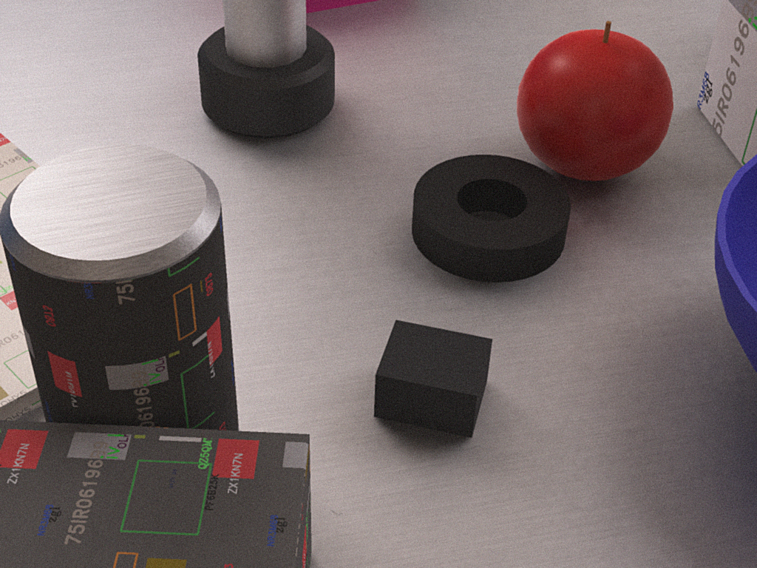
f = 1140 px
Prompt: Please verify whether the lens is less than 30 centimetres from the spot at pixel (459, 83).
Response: No

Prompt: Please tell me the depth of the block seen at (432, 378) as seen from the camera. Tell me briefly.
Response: Measured from the camera, the block seen at (432, 378) is 42.7 centimetres away.

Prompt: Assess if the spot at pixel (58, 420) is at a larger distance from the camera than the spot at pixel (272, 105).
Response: No

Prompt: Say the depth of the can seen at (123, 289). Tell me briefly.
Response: Measured from the camera, the can seen at (123, 289) is 32.5 centimetres away.

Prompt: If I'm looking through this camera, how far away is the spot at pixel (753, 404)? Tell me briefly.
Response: In camera coordinates, the spot at pixel (753, 404) has a depth of 45.4 centimetres.

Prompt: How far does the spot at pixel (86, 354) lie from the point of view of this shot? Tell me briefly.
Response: From where the picture was taken, the spot at pixel (86, 354) is about 34.1 centimetres away.

